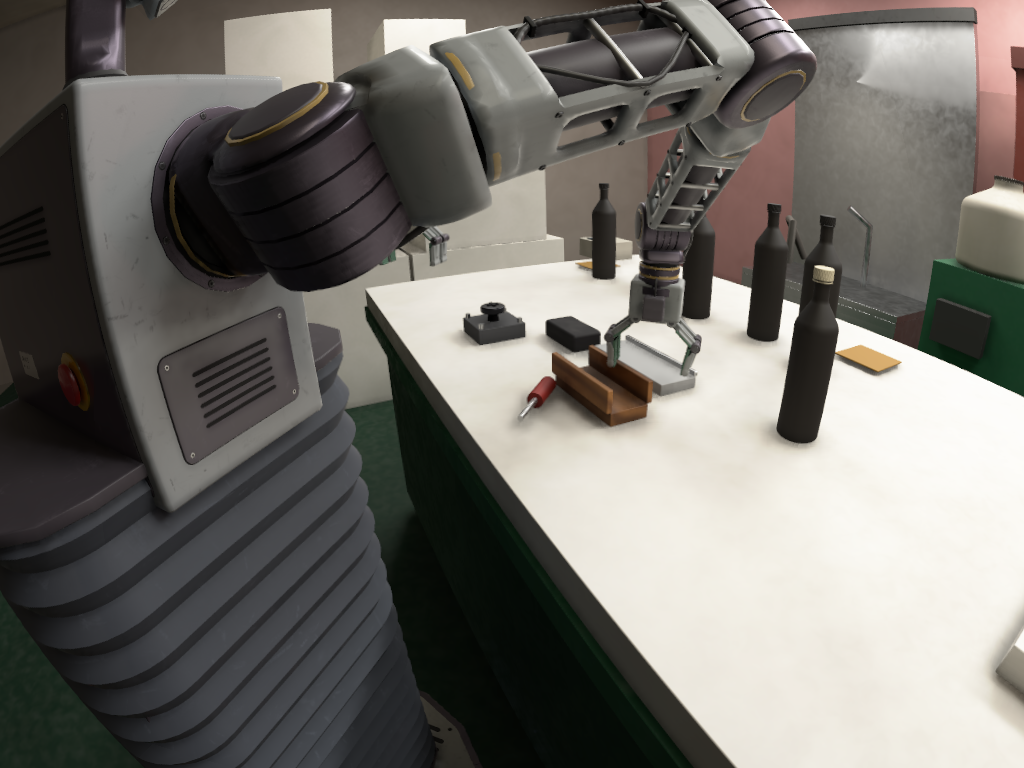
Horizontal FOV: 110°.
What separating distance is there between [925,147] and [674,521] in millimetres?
3330

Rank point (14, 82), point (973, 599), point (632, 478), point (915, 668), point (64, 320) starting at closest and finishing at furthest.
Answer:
point (64, 320) < point (915, 668) < point (973, 599) < point (632, 478) < point (14, 82)

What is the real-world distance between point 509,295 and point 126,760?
173.3 cm

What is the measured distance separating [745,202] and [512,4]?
288.6cm

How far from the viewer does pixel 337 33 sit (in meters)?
3.74

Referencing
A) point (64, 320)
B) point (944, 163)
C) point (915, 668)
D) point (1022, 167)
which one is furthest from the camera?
point (944, 163)

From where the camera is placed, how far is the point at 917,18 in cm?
200.4

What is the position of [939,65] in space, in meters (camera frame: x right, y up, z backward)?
(2.544, 1.895, -2.030)

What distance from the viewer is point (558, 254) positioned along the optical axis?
2.97 m

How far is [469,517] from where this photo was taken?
1.00m

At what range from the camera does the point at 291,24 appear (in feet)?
8.03

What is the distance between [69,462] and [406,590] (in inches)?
56.23

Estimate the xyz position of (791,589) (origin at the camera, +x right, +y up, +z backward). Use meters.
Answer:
(0.284, -0.208, -0.461)

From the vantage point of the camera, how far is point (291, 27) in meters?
2.46

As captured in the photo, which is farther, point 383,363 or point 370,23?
point 370,23

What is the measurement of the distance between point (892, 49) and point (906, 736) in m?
3.75

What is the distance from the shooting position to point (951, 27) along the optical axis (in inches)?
72.58

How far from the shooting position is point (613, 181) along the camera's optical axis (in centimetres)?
531.6

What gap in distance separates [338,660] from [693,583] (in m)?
0.41

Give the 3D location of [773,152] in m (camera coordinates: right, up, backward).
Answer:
(2.193, 1.941, -3.804)

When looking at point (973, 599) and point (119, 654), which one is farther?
point (973, 599)

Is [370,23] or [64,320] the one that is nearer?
[64,320]

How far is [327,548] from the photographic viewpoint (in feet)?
1.66
